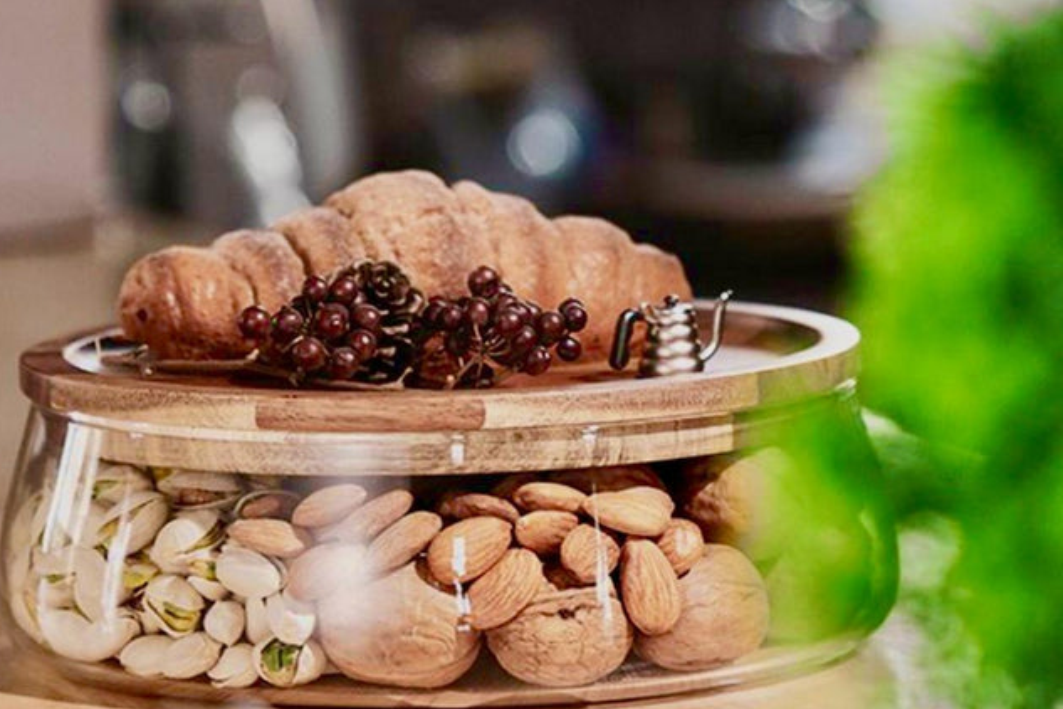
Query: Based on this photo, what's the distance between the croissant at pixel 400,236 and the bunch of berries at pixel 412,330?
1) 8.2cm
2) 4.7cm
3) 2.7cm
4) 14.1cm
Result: 2
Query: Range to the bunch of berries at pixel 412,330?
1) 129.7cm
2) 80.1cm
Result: 2
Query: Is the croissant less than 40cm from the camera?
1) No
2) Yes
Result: 1
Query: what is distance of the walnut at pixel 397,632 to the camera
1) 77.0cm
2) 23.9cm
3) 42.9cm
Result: 1
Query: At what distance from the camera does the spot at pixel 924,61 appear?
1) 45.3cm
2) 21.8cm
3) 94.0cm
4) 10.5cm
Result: 1
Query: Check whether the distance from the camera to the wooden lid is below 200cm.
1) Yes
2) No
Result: 1
